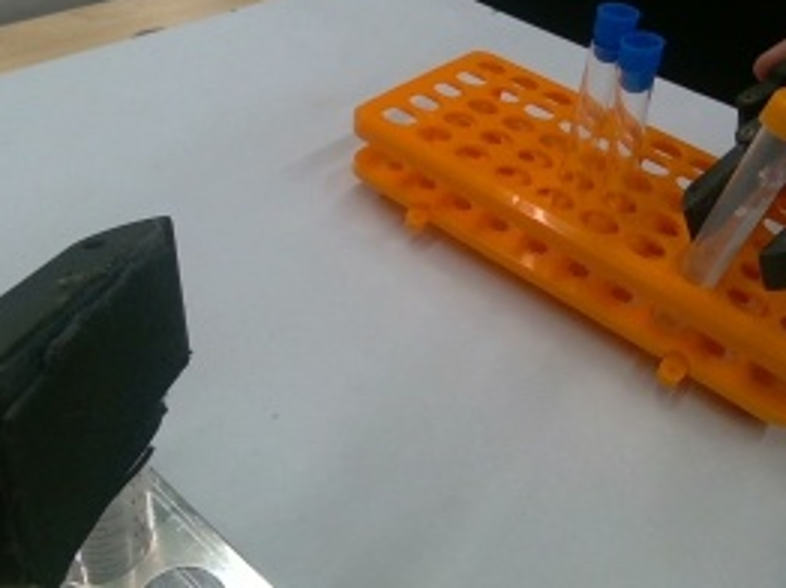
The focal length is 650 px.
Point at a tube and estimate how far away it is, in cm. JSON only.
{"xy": [748, 190], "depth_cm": 23.7}
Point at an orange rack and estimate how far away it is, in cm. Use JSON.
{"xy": [520, 208], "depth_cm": 28.6}
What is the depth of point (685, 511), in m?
0.236
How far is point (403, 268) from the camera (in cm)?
31.1
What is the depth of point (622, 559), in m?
0.219
